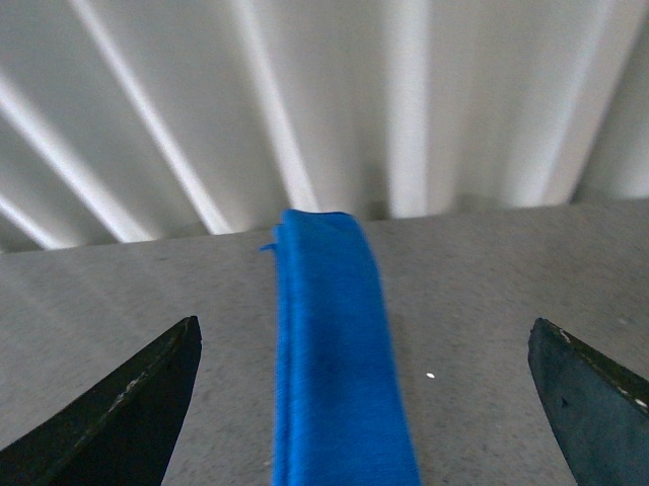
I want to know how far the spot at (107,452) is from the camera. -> ~6.5 cm.
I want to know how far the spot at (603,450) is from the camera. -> ~7.7 cm.
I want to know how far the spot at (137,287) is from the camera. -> ~59.3 cm.
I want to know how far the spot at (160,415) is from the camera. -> ~8.1 cm.
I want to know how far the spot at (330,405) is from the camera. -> ~29.7 cm.
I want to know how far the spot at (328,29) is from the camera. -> ~39.0 cm.
